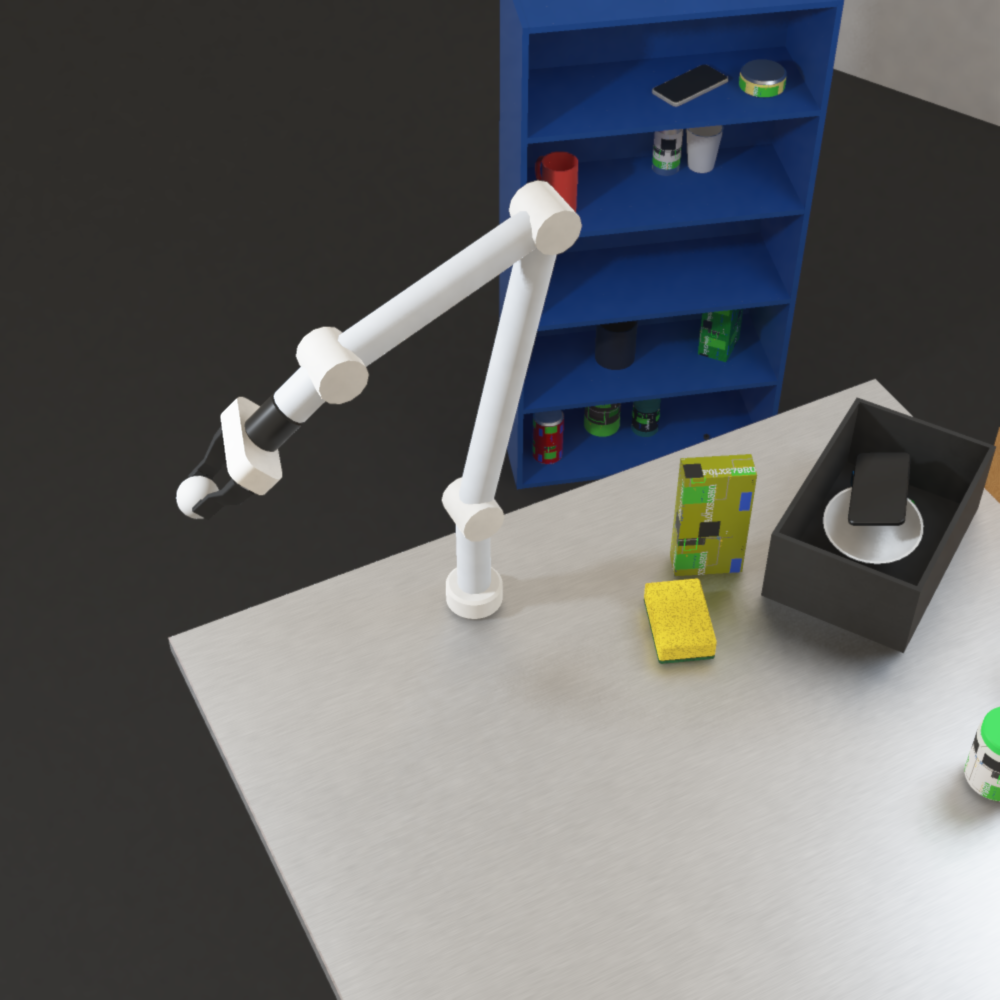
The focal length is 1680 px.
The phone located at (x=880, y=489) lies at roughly 224 cm from the camera.
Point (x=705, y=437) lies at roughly 373 cm from the camera.
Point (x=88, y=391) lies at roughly 386 cm from the camera.
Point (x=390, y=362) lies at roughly 393 cm from the camera.
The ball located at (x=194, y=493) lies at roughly 185 cm from the camera.
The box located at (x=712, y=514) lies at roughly 218 cm from the camera.
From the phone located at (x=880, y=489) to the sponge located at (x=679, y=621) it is 34 cm.
